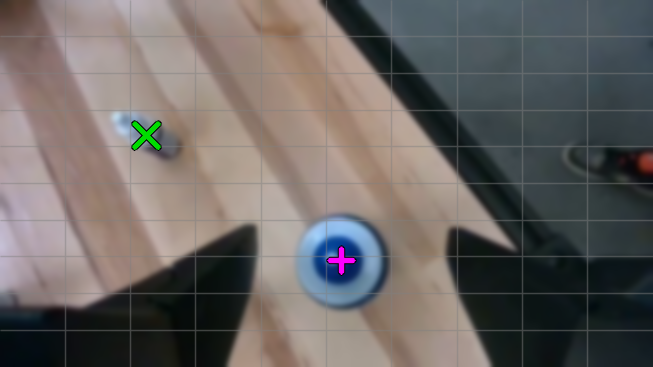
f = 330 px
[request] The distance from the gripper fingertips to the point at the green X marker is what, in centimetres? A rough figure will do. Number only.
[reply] 15
